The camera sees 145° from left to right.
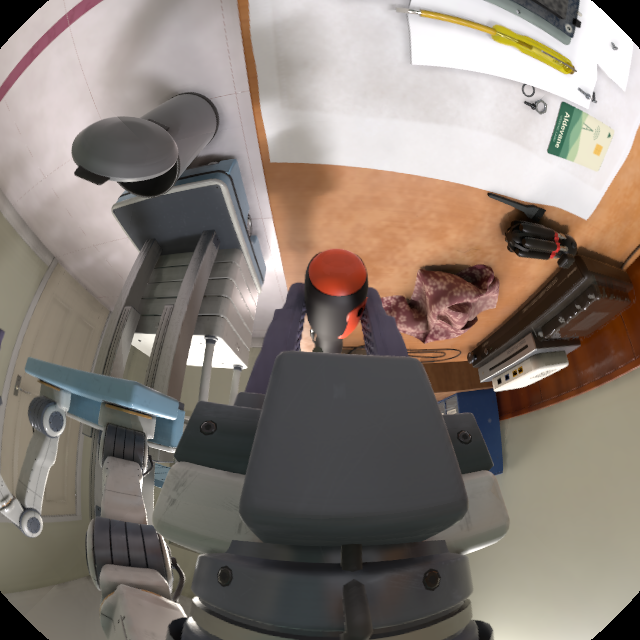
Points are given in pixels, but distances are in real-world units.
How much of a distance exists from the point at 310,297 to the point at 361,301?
0.026 meters

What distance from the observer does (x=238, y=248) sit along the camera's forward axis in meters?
0.977

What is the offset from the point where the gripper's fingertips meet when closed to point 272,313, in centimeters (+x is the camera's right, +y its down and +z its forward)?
(-37.0, -3.3, 173.1)

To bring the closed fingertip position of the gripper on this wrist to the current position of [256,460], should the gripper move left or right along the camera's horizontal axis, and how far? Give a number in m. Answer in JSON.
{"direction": "left", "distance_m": 0.018}

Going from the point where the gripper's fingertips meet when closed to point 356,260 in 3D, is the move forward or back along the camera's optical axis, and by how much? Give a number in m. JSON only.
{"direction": "back", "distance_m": 0.043}

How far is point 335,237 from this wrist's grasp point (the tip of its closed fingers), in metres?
0.101

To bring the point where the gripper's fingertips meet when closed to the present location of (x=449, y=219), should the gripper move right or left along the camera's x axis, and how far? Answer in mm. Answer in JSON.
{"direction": "right", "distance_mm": 117}

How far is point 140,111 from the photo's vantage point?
54.3 centimetres

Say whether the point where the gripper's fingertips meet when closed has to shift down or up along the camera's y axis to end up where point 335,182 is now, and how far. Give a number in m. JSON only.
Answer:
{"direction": "up", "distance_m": 0.097}

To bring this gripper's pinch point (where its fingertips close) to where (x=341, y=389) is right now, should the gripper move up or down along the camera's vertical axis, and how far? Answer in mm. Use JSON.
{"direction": "down", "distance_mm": 28}

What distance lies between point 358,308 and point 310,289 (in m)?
0.027

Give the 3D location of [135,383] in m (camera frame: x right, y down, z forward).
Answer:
(-0.334, 0.115, 0.363)

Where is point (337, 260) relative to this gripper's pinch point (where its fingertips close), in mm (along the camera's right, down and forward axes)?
(0, -14, -45)

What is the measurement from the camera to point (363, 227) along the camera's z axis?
0.754 ft

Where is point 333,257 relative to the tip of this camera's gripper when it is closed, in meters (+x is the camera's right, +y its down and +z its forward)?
(-0.002, -0.015, -0.044)

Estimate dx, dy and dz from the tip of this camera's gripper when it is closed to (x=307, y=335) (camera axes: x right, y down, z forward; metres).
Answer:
(-0.031, 0.043, 0.281)

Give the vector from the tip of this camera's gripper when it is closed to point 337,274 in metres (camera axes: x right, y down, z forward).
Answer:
(-0.001, -0.006, -0.049)

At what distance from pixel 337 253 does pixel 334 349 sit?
9.8cm

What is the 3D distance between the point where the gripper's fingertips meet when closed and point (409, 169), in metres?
0.122

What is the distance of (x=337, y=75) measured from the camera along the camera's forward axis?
4.19 inches
